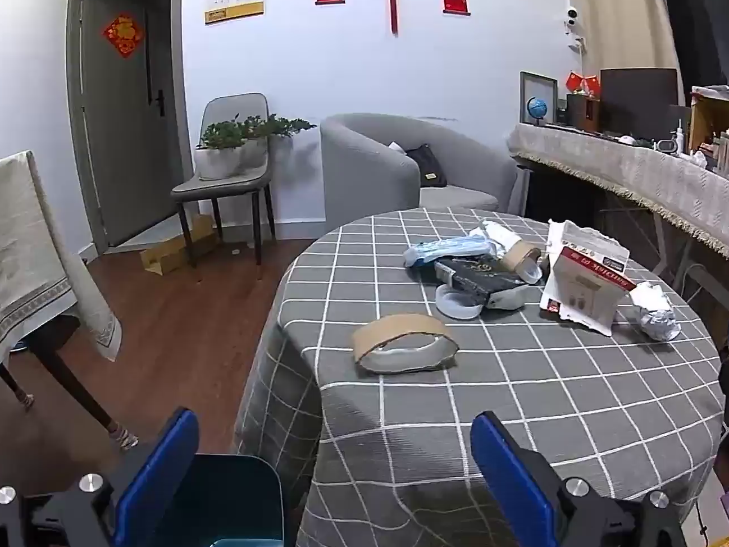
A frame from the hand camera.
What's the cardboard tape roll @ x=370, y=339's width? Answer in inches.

1.4 inches

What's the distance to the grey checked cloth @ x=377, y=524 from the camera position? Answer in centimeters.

18.5 centimeters

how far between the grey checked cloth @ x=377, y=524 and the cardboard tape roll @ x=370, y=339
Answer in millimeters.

117 millimeters

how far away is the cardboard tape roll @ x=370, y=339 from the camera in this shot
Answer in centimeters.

20.0 centimeters

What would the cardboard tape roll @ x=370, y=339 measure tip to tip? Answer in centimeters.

6.1 centimeters

